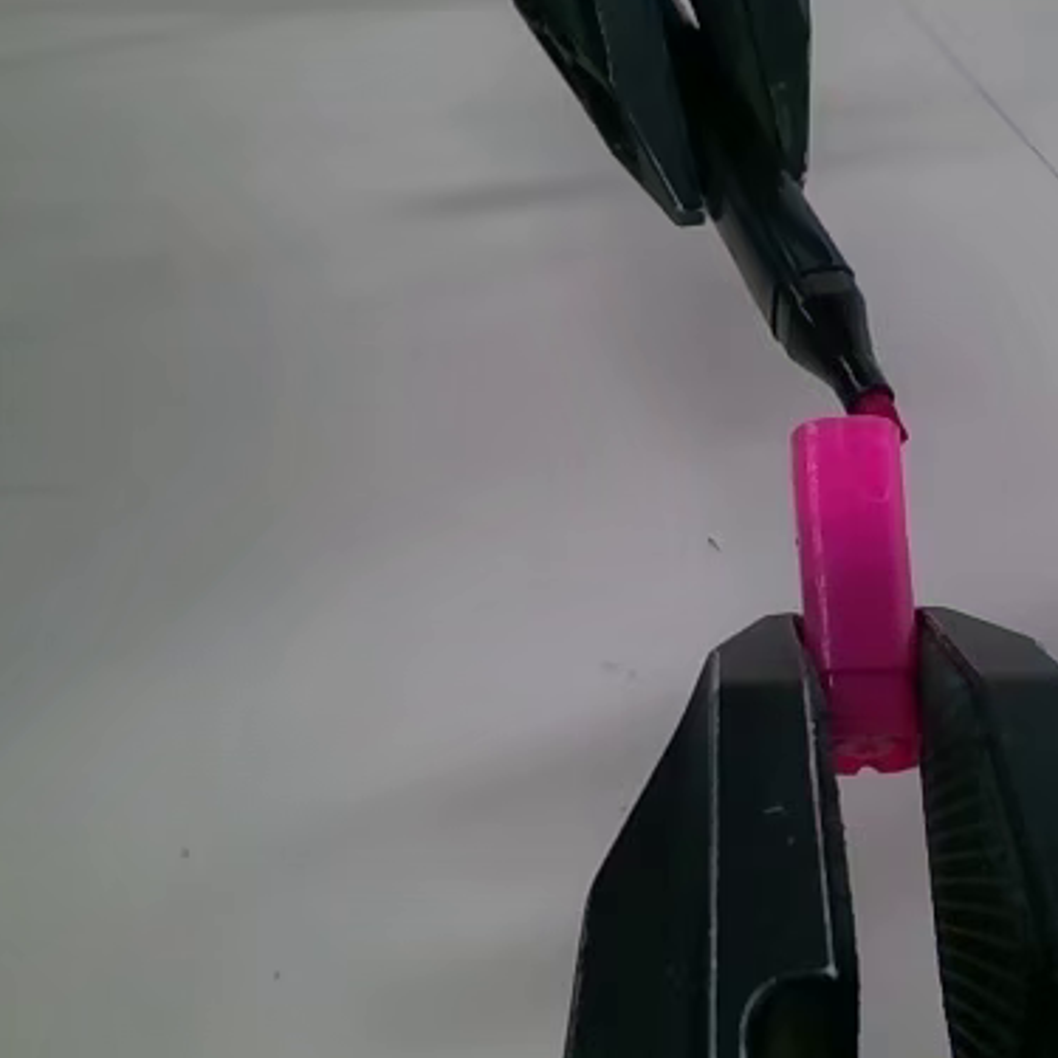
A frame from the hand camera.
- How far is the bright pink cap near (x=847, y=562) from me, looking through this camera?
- 9.8 centimetres
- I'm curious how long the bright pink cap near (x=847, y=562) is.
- 3.2 centimetres
